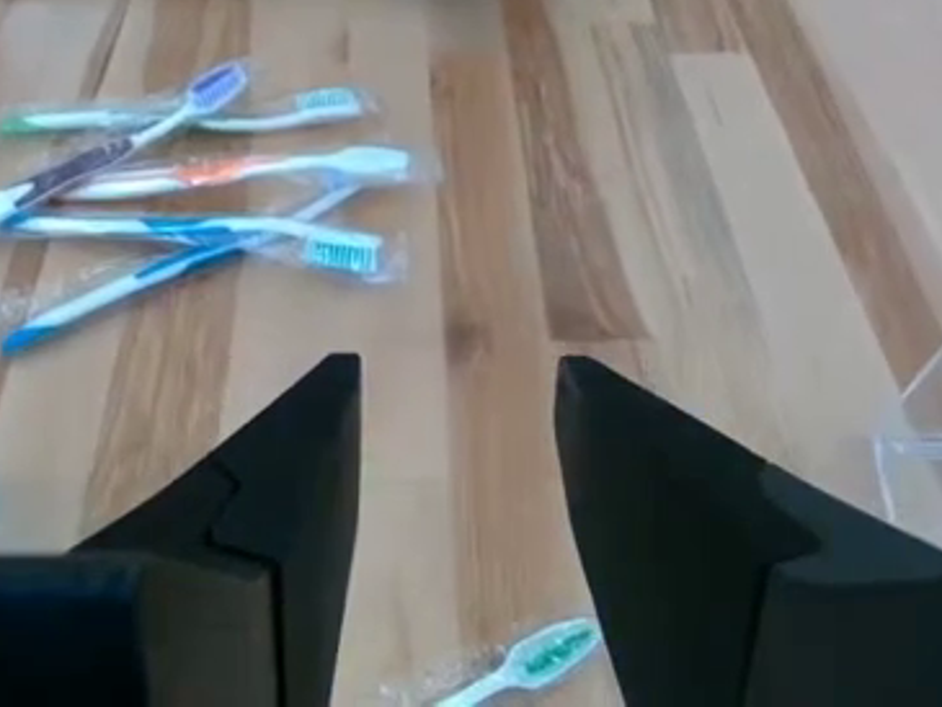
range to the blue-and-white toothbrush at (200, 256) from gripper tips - 27.1 centimeters
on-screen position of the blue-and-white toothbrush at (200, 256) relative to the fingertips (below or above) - above
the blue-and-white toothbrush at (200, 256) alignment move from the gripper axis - 9.0 centimeters left / 7.7 centimeters down
